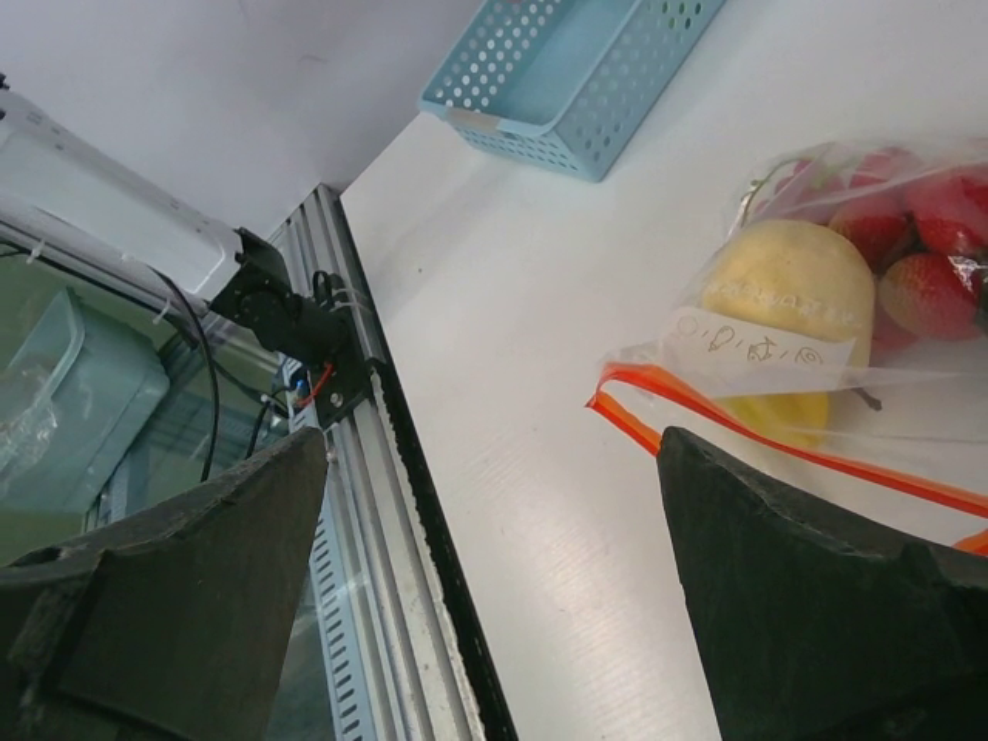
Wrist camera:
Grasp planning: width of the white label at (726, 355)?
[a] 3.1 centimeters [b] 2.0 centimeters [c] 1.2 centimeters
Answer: a
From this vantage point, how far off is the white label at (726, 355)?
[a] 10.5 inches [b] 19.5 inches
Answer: a
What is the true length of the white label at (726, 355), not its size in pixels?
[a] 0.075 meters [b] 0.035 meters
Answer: a
